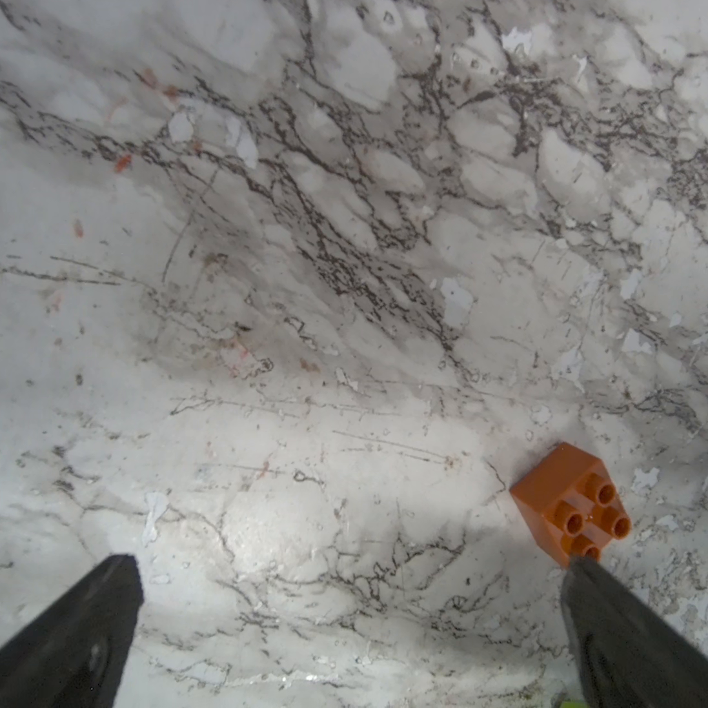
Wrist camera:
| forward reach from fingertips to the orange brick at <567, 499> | 2.2 in |
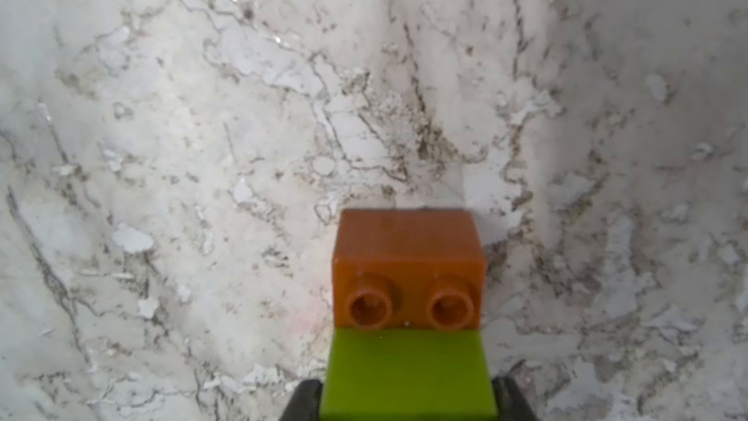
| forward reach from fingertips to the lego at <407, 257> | 0.5 in |
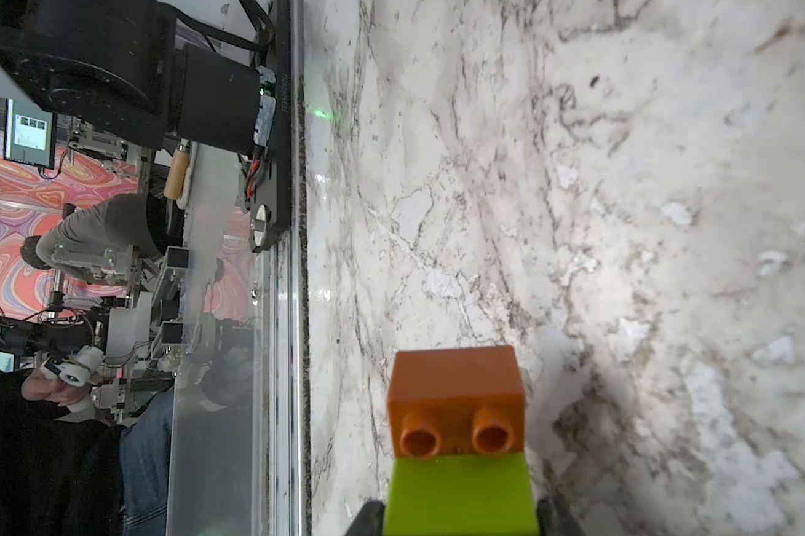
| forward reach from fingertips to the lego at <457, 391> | 0.4 in |
